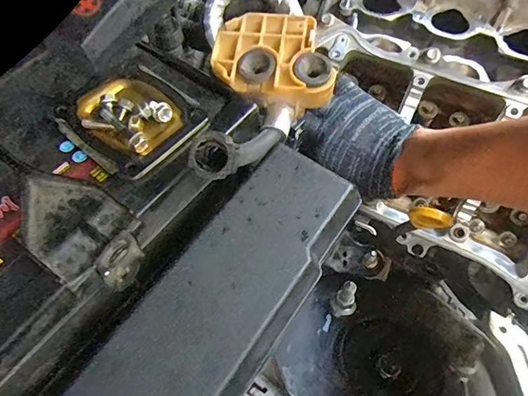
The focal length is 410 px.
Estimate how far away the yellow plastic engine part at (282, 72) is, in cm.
29.0
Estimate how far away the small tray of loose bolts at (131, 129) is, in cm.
25.8
